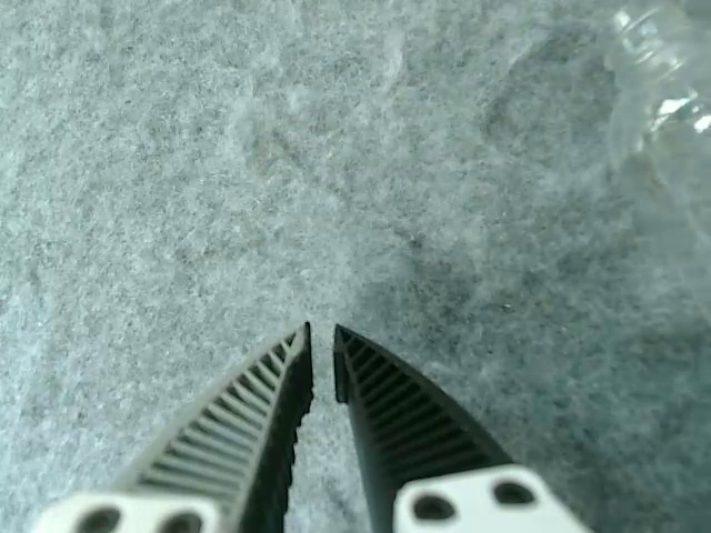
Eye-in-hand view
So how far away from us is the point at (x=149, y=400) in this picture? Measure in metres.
0.154 m

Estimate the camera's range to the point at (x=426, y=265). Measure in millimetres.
134 mm

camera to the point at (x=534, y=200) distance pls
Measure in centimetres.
12.9 cm

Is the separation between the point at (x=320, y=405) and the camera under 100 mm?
no

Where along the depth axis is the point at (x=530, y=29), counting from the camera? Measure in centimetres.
13.5 cm

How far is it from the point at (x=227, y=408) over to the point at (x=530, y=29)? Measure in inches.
4.8 in

